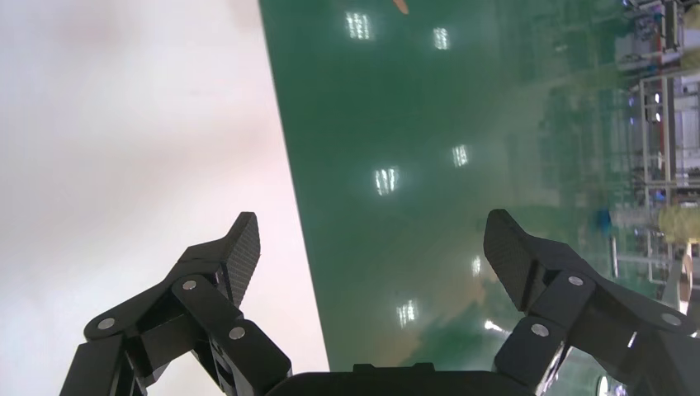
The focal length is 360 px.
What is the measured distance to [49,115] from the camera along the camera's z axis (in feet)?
0.72

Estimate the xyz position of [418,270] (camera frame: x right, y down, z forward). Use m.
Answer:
(0.100, 0.102, 0.538)

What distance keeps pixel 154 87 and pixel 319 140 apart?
165 mm

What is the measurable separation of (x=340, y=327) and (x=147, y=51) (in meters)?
0.32

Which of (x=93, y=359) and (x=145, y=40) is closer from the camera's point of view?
(x=93, y=359)

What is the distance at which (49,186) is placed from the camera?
22.0 centimetres

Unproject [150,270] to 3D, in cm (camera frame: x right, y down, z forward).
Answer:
(-14.7, 5.0, 26.1)

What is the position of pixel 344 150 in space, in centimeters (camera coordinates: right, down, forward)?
(-0.9, -5.9, 41.6)

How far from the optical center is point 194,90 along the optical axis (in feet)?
0.93

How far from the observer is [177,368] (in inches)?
10.79

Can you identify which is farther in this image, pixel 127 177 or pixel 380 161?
pixel 380 161

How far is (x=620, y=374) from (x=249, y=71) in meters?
0.32

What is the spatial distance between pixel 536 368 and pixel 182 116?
0.28 m

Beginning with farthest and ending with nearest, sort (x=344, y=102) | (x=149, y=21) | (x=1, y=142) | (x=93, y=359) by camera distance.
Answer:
(x=344, y=102) > (x=149, y=21) > (x=1, y=142) > (x=93, y=359)

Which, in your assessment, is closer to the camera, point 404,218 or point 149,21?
point 149,21

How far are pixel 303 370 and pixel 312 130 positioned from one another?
0.815 ft

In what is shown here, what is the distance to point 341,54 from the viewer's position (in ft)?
1.34

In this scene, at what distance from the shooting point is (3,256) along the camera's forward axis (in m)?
0.20

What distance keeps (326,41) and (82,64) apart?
233 mm

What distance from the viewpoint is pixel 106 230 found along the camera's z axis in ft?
0.79

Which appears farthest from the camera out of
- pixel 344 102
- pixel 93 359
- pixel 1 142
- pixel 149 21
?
pixel 344 102

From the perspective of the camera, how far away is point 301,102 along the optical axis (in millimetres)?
367

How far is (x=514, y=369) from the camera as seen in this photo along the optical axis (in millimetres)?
71
